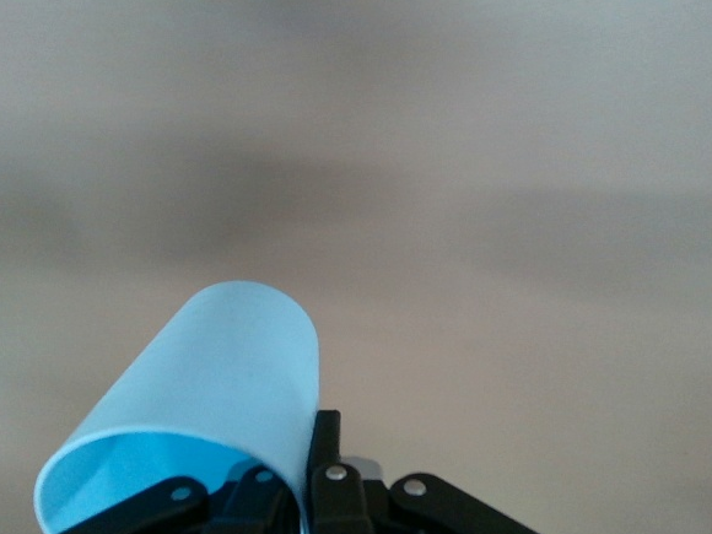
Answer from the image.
distant one of the cup seen at [206, 411], pixel [131, 58]	pixel [131, 58]
spatial distance pixel [131, 58] to the cup seen at [206, 411] (inches)	10
straight-line distance pixel [559, 204] to pixel [481, 59] (inches)	4
Euclidean distance pixel [3, 501] to pixel [25, 241] (inches)	21
lens-to-pixel [559, 204] distance (inches)	11
distance pixel [462, 430] to pixel [209, 305] (inches)	13
depth order pixel [481, 59] vs pixel [209, 305] - farther	pixel [481, 59]
